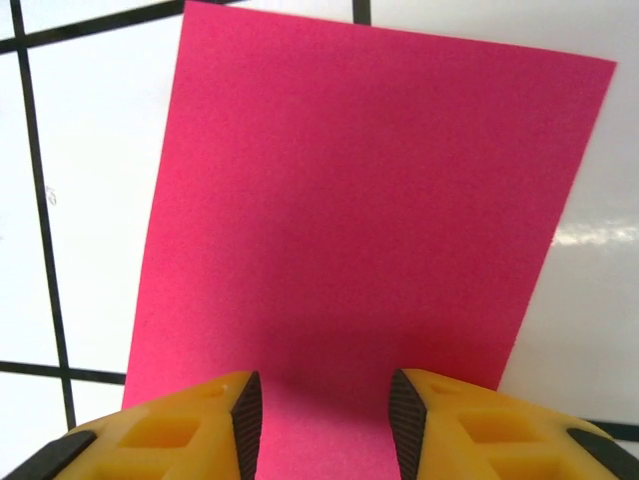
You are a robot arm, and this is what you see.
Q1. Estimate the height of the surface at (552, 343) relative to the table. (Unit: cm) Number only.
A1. 0.0

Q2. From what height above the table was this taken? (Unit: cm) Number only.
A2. 9.0

